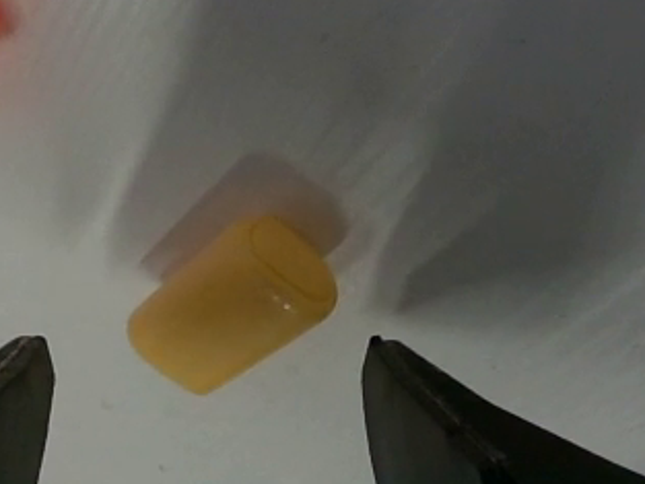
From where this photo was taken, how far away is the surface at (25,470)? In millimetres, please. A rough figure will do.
128 millimeters
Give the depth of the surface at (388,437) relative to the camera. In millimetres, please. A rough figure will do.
135 millimeters
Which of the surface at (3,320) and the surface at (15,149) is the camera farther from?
the surface at (3,320)
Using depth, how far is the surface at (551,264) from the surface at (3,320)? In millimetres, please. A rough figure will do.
122 millimeters
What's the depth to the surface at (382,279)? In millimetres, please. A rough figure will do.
155 millimeters
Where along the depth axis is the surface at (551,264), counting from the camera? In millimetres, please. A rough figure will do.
146 millimeters
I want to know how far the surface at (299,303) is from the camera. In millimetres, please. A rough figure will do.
142 millimeters
